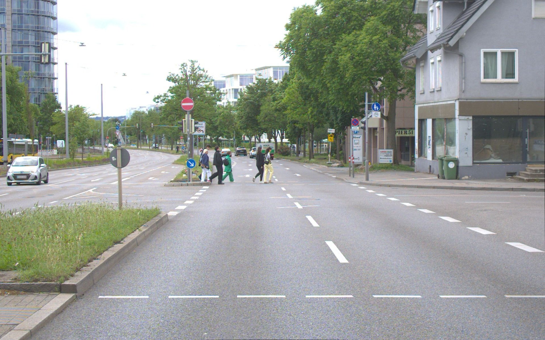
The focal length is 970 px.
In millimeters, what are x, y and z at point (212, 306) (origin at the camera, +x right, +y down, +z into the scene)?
(-567, 1365, 9522)

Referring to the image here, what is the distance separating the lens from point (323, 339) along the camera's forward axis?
7949 millimetres

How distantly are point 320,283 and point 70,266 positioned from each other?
2.87 meters

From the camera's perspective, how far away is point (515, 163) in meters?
43.8

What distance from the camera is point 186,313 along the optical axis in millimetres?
9119

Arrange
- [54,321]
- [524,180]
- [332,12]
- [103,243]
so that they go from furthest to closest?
[332,12]
[524,180]
[103,243]
[54,321]

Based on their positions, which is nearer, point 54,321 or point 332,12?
point 54,321

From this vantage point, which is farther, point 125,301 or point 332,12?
point 332,12

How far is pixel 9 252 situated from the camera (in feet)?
38.2

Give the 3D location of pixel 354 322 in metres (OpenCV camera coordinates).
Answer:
(0.75, 1.40, 8.74)

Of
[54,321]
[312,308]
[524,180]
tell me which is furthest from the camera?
[524,180]

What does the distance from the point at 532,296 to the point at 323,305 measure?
247 centimetres

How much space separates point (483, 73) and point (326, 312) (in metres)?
36.0

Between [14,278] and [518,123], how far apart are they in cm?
4322

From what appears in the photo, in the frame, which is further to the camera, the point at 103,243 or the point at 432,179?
the point at 432,179

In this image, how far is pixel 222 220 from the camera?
67.5 feet

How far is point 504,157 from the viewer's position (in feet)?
148

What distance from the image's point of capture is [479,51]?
43.5 m

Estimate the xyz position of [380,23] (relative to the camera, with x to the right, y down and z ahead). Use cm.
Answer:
(660, -853, 5833)

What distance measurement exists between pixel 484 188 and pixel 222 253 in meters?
24.7

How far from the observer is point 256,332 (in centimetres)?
819

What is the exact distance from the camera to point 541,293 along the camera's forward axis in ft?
35.1

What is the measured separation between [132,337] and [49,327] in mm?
770
